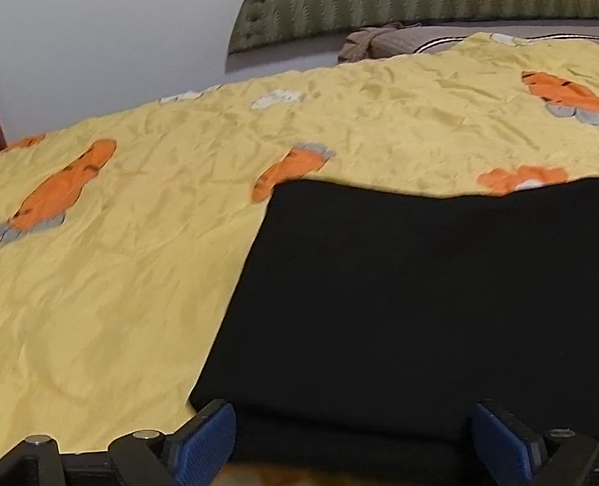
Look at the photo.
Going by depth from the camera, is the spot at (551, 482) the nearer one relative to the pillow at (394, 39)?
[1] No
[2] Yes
[2] Yes

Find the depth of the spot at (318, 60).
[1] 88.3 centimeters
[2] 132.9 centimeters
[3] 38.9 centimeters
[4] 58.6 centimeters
[2] 132.9 centimeters

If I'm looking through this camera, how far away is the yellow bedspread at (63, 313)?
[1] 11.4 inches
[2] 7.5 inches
[1] 11.4 inches

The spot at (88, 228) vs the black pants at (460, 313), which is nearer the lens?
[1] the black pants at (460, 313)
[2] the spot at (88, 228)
[1] the black pants at (460, 313)

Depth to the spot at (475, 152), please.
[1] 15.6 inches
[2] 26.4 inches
[1] 15.6 inches

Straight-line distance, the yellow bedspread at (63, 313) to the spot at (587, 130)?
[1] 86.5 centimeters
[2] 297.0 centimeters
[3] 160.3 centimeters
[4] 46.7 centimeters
[4] 46.7 centimeters

